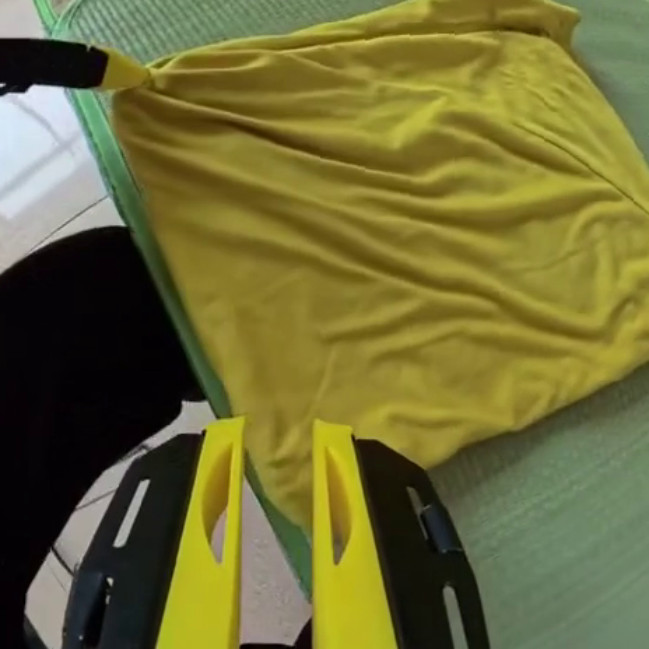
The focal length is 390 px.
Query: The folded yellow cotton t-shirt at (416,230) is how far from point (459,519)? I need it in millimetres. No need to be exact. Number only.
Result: 264
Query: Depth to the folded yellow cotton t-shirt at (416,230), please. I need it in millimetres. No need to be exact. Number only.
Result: 355
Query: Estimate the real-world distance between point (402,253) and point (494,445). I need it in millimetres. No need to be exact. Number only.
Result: 192
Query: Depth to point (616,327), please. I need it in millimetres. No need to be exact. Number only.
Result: 348
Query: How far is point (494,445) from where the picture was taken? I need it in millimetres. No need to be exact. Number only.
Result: 339
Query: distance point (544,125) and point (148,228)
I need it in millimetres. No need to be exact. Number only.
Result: 415
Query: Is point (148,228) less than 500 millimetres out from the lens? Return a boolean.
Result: true
